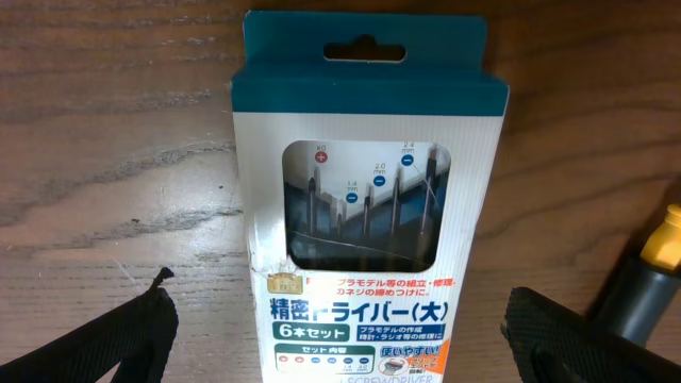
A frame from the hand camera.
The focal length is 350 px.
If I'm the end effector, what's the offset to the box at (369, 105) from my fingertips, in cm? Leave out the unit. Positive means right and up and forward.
[0.9, 5.3, 2.3]
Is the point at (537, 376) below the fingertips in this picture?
yes
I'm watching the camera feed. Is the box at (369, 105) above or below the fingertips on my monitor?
above
